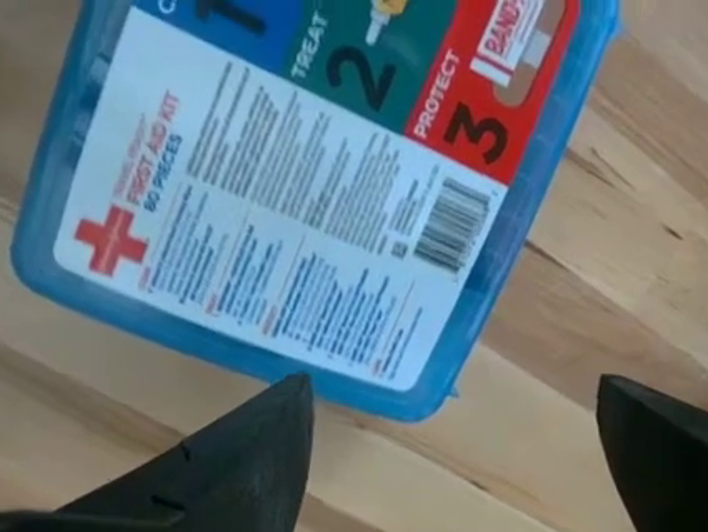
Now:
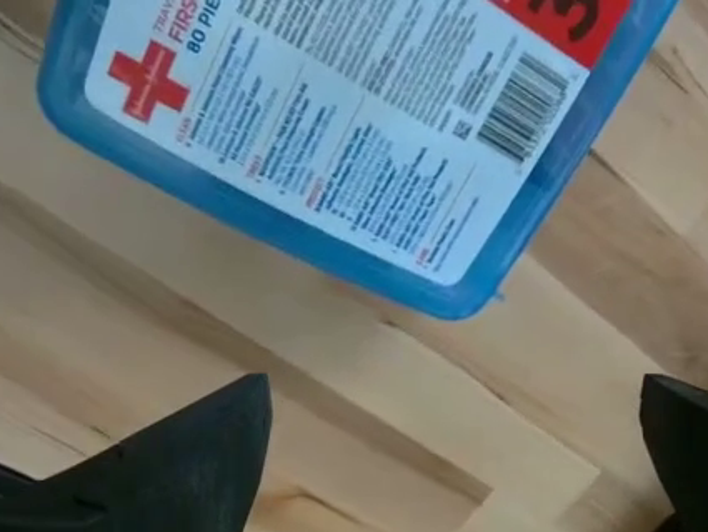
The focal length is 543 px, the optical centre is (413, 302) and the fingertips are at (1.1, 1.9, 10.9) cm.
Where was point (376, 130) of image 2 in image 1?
[320, 259]
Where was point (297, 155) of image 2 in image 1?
[250, 289]
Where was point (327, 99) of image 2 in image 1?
[273, 237]
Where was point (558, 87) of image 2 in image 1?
[482, 203]
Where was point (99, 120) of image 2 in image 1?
[68, 279]
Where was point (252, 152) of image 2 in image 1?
[209, 291]
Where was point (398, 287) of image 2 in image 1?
[359, 397]
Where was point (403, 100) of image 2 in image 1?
[342, 231]
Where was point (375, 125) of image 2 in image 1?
[319, 255]
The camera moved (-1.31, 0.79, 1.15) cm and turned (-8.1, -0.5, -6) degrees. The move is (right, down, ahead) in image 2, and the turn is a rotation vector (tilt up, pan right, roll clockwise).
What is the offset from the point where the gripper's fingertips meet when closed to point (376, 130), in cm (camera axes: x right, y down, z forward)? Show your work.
Same point in image 1: (320, 259)
Lens distortion: small
Without the rotation = (320, 259) rotated by (8.1, 0.5, 6) degrees = (332, 171)
Disparity in x = 332 - 376 = -44 px
Pixels from centre = 332 - 413 = -81 px
Depth = (focal length * move right - pixels from centre * move ahead) / disparity = (543 * (-1.31) - (-81) * 1.15) / (-44) = (-711.33 - (-93.15)) / (-44) = -618.18 / (-44) = 14.0 cm
Right of the camera = (x - centre x) * depth / focal length = (376 - 413) * 14.0 / 543 = -1.0 cm
Down from the camera = (y - centre y) * depth / focal length = (130 - 302) * 14.0 / 543 = -4.4 cm
From the fingertips = (right, down, depth) - fingertips = (-1.0, -4.4, 14.0) - (1.1, 1.9, 10.9) = (-2.1, -6.3, 3.1) cm
Between the fingers? no
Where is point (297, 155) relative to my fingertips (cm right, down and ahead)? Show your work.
Same point in image 1: (250, 289)
Lens distortion: small
Without the rotation = (250, 289) rotated by (8.1, 0.5, 6) degrees = (259, 195)
Disparity in y = 195 - 155 = 40 px
Pixels from centre = 195 - 302 = -107 px
Depth = (focal length * move down - pixels from centre * move ahead) / disparity = (543 * 0.79 - (-107) * 1.15) / 40 = (428.97 - (-123.05)) / 40 = 552.02 / 40 = 13.8 cm
Right of the camera = (x - centre x) * depth / focal length = (297 - 413) * 13.8 / 543 = -2.9 cm
Down from the camera = (y - centre y) * depth / focal length = (155 - 302) * 13.8 / 543 = -3.7 cm
From the fingertips = (right, down, depth) - fingertips = (-2.9, -3.7, 13.8) - (1.1, 1.9, 10.9) = (-4.0, -5.6, 2.9) cm
Between the fingers? no
